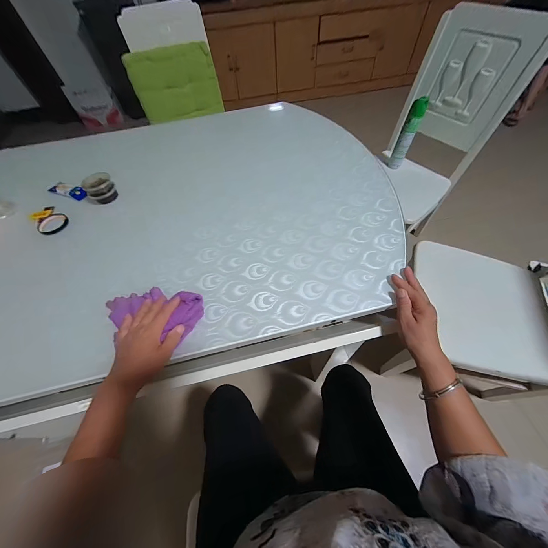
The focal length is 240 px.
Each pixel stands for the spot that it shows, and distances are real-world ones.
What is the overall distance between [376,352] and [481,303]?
441mm

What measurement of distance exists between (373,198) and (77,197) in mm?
777

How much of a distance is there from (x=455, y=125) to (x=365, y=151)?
0.740 m

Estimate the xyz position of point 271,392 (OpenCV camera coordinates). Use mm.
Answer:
(-13, 522, 1044)

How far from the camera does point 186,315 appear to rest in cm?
41.0

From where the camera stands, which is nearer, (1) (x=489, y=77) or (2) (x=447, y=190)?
(1) (x=489, y=77)

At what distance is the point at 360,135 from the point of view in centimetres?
118.0

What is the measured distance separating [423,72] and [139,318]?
143.2 centimetres

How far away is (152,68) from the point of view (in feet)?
3.726

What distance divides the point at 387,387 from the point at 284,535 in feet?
3.028

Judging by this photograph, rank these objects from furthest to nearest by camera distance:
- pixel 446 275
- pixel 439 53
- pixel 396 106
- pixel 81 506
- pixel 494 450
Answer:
pixel 396 106 > pixel 439 53 > pixel 446 275 > pixel 81 506 > pixel 494 450

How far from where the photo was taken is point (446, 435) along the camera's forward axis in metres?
0.348

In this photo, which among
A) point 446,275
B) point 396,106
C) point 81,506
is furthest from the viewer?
point 396,106

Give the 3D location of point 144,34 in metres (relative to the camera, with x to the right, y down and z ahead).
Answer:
(-0.604, -1.118, 1.109)

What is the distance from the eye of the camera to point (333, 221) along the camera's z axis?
0.537 metres

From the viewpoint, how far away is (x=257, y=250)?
507mm

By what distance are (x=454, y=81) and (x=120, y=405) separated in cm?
148.9

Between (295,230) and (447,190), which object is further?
(447,190)

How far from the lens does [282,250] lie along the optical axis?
50.4 cm

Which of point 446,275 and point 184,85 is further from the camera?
point 184,85

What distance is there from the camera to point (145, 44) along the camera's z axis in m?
1.134

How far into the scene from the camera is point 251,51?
214.2 centimetres

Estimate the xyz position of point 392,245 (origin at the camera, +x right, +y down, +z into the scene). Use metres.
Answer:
(0.244, -0.058, 0.491)
